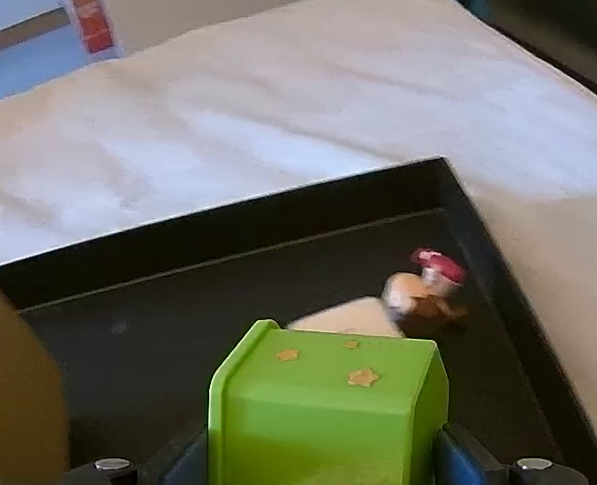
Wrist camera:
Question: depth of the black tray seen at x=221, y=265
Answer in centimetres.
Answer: 32.8 centimetres

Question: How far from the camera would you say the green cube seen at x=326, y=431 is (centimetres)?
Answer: 11.6 centimetres

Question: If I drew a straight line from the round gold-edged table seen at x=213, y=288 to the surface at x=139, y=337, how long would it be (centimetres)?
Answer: not in view

